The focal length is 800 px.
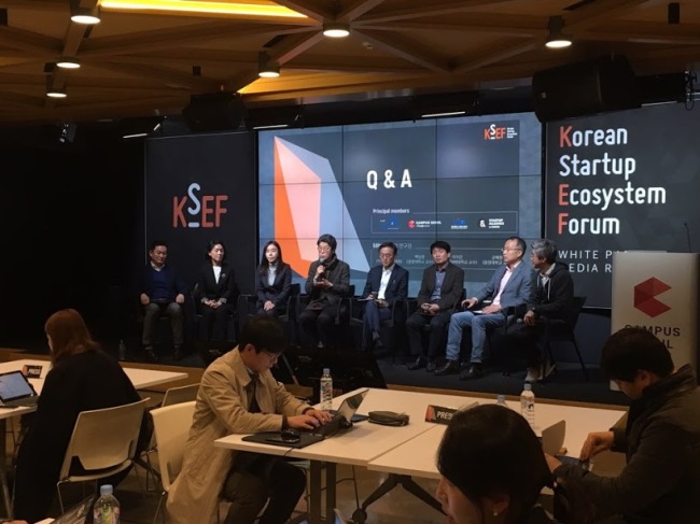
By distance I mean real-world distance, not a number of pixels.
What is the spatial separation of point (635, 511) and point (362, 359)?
79.0 inches

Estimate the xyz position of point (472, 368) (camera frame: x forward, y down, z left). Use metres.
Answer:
(7.48, 0.99, -1.14)

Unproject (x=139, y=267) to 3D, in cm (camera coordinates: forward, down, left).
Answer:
(1095, 7, 287)

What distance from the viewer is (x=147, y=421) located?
172 inches

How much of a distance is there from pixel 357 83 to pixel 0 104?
3.81m

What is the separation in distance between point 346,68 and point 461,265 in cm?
309

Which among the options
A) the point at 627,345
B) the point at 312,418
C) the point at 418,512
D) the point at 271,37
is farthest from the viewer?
the point at 271,37

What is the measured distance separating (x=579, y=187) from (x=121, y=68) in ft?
15.1

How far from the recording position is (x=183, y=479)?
334 cm

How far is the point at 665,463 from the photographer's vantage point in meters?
2.34

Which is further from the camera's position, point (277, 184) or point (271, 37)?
point (277, 184)

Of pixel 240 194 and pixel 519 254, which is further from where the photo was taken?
pixel 240 194

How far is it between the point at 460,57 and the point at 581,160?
2309 mm

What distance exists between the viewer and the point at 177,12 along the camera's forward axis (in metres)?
4.90

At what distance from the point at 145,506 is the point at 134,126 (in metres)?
4.97

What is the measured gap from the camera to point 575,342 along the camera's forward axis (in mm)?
7391

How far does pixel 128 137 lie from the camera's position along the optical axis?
8.70 m

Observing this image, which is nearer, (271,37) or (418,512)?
(418,512)

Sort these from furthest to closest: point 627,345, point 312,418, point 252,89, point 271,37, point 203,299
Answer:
point 203,299, point 252,89, point 271,37, point 312,418, point 627,345

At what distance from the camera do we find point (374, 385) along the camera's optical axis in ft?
14.5

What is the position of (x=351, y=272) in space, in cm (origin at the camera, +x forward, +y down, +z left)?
(938, 13, -2)

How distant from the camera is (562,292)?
6980 mm

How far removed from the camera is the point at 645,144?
7.80m
